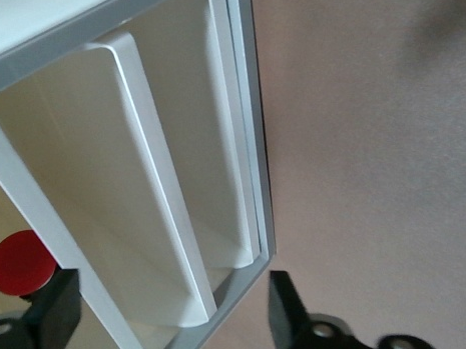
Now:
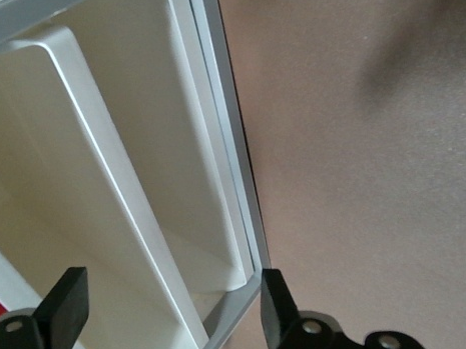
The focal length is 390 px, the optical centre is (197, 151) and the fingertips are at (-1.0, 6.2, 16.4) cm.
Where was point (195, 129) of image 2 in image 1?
[221, 121]
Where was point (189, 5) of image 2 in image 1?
[227, 12]
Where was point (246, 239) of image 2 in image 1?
[255, 223]
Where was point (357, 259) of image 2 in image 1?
[356, 246]
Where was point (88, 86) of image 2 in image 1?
[142, 85]
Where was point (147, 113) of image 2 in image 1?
[176, 102]
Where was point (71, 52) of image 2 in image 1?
[131, 55]
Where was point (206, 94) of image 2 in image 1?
[233, 87]
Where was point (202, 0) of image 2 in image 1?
[239, 8]
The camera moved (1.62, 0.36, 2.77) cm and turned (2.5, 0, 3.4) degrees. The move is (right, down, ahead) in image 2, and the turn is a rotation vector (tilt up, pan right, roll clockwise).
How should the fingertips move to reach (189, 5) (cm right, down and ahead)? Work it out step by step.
In image 1: (227, 12)
Lens distortion: small
With the camera's turn undone = (227, 12) rotated by (-2.5, 0, -3.4) degrees = (219, 29)
Disparity in x = 219 - 189 = 30 px
Pixels from centre = 219 - 197 = 22 px
Depth = (focal length × move right - pixels from centre × move ahead) / disparity = (390 × 1.62 - 22 × 2.77) / 30 = (631.8 - 60.94) / 30 = 570.86 / 30 = 19.0 cm
Right of the camera = (x - centre x) × depth / focal length = (189 - 197) × 19.0 / 390 = -0.4 cm
Down from the camera = (y - centre y) × depth / focal length = (5 - 151) × 19.0 / 390 = -7.1 cm
Offset = (right, down, depth) - fingertips = (-0.4, -7.1, 19.0) - (-1.0, 6.2, 16.4) = (0.6, -13.3, 2.6) cm
Between the fingers? no
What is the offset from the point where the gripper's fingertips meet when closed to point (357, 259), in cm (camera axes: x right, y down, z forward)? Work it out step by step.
In image 1: (356, 246)
Lens distortion: small
With the camera's turn undone = (356, 246) rotated by (-2.5, 0, -3.4) degrees = (364, 254)
Disparity in x = 364 - 357 = 7 px, too small to triangulate
Depth by eye ≈ 25.3 cm
Right of the camera ≈ 10.5 cm
Down from the camera ≈ 7.1 cm
Offset = (right, down, depth) - fingertips = (10.5, 7.1, 25.3) - (-1.0, 6.2, 16.4) = (11.5, 0.9, 8.9) cm
Between the fingers? no
